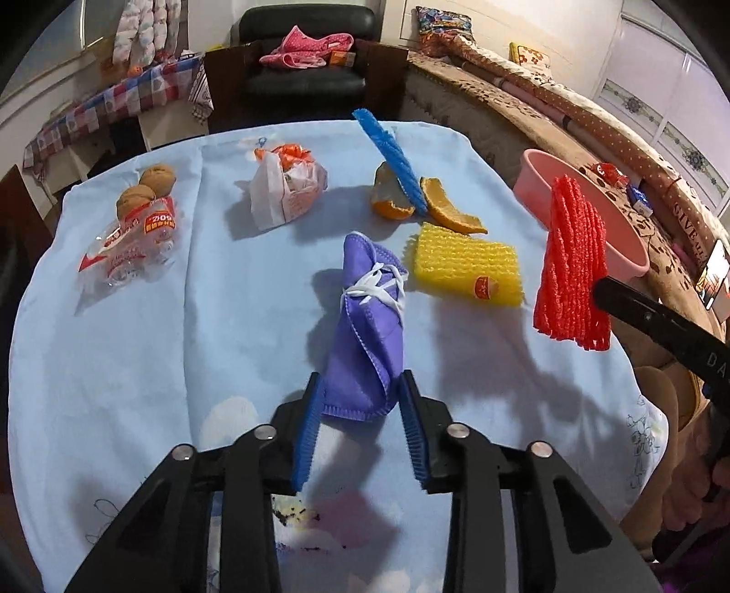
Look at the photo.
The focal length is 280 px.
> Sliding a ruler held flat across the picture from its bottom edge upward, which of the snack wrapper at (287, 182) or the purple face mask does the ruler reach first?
the purple face mask
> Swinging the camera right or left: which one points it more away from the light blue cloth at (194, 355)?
right
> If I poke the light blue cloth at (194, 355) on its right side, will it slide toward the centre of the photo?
no
